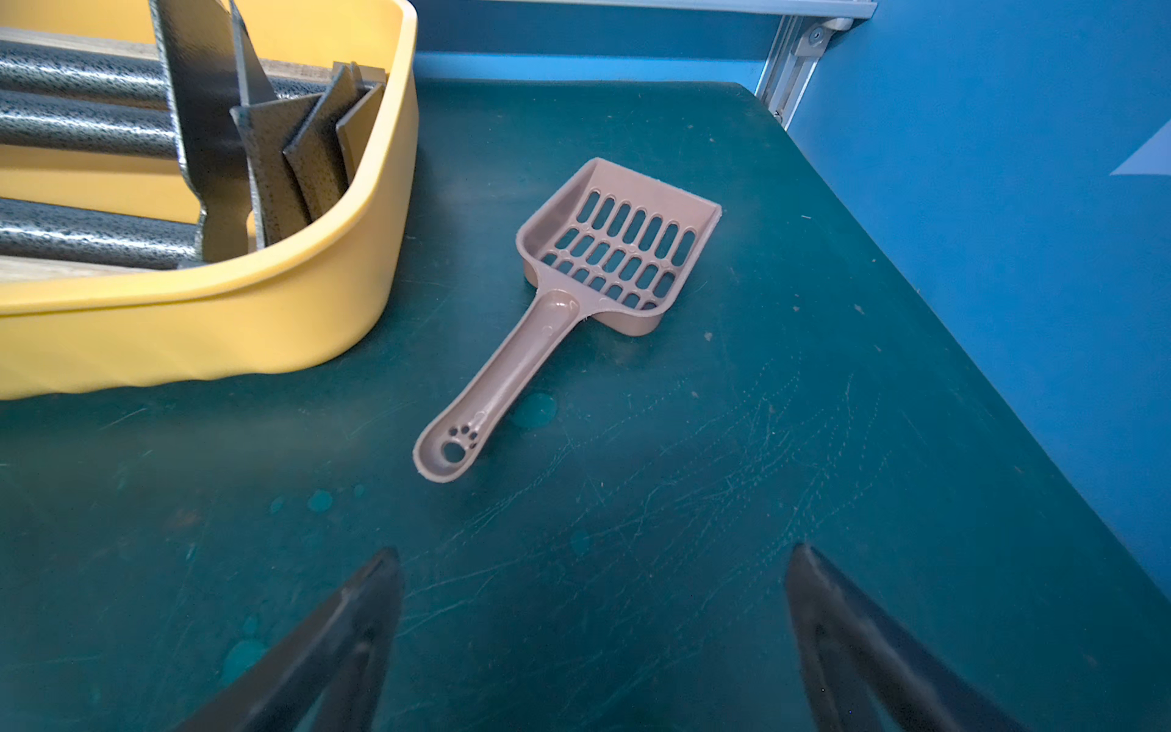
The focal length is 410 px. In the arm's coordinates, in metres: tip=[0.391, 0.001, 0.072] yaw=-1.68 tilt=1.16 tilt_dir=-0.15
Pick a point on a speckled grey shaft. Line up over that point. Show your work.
Speckled grey shaft: at (116, 230)
Going straight down, the gripper lands at: (570, 632)
Error right in the image ~ -0.195 m
Error up in the image ~ 0.121 m
Image right, in the arm's axes = (cos(yaw), sin(yaw)) = (cos(-1.68), sin(-1.68)) = (-0.109, -0.994)
Image up, in the arm's axes = (-sin(yaw), cos(yaw)) = (0.994, -0.109)
Move = error right * image right + error up * image up = -0.195 * (-0.109, -0.994) + 0.121 * (0.994, -0.109) = (0.142, 0.181) m
New position = tip + move = (0.391, 0.001) + (0.142, 0.181) = (0.533, 0.182) m
Distance to move = sqrt(0.142**2 + 0.181**2) = 0.230 m
Lined up before the move (within 0.02 m)? 0.230 >= 0.02, so no
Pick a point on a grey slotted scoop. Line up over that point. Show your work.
Grey slotted scoop: at (612, 242)
Going straight down, the gripper lands at: (570, 632)
Error right in the image ~ 0.018 m
Error up in the image ~ 0.181 m
Image right, in the arm's axes = (cos(yaw), sin(yaw)) = (cos(-1.68), sin(-1.68)) = (-0.109, -0.994)
Image up, in the arm's axes = (-sin(yaw), cos(yaw)) = (0.994, -0.109)
Move = error right * image right + error up * image up = 0.018 * (-0.109, -0.994) + 0.181 * (0.994, -0.109) = (0.178, -0.038) m
New position = tip + move = (0.391, 0.001) + (0.178, -0.038) = (0.569, -0.037) m
Distance to move = sqrt(0.178**2 + (-0.038)**2) = 0.182 m
Lined up before the move (within 0.02 m)? 0.182 >= 0.02, so no
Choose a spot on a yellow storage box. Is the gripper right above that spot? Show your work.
Yellow storage box: at (270, 311)
Going straight down, the gripper lands at: (570, 632)
Error right in the image ~ -0.109 m
Error up in the image ~ 0.078 m
Image right, in the arm's axes = (cos(yaw), sin(yaw)) = (cos(-1.68), sin(-1.68)) = (-0.109, -0.994)
Image up, in the arm's axes = (-sin(yaw), cos(yaw)) = (0.994, -0.109)
Move = error right * image right + error up * image up = -0.109 * (-0.109, -0.994) + 0.078 * (0.994, -0.109) = (0.089, 0.100) m
New position = tip + move = (0.391, 0.001) + (0.089, 0.100) = (0.480, 0.101) m
Distance to move = sqrt(0.089**2 + 0.100**2) = 0.134 m
Lined up (within 0.02 m)? 0.134 >= 0.02, so no
